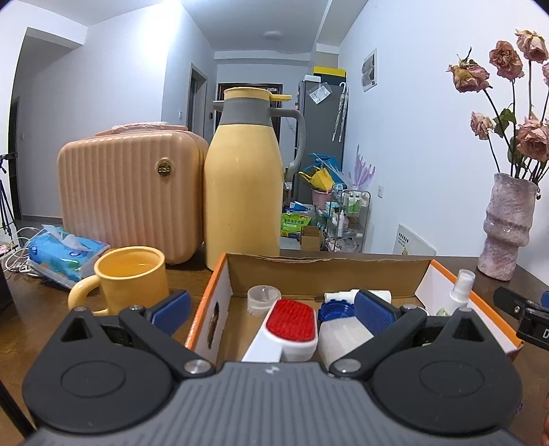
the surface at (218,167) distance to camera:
0.382 metres.
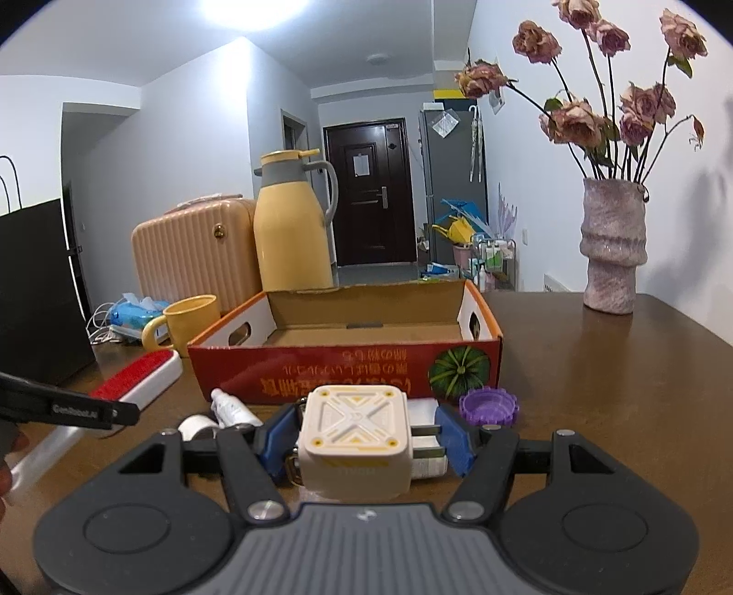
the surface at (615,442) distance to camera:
0.229 metres.
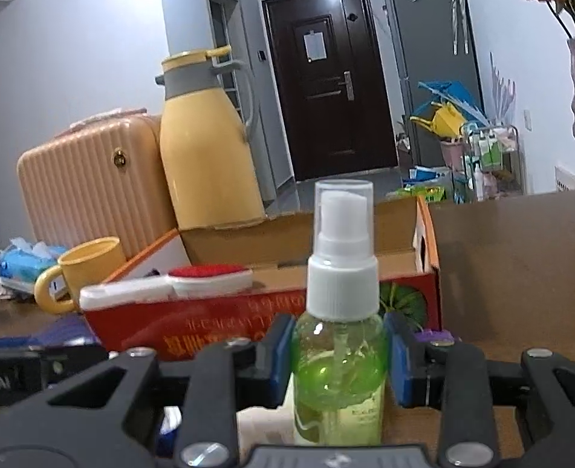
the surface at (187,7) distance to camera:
3.030 metres.
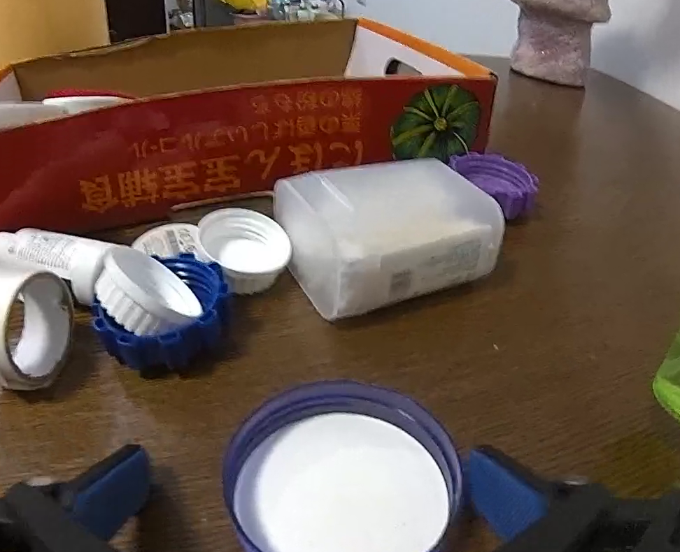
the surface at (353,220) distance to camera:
0.195 metres.
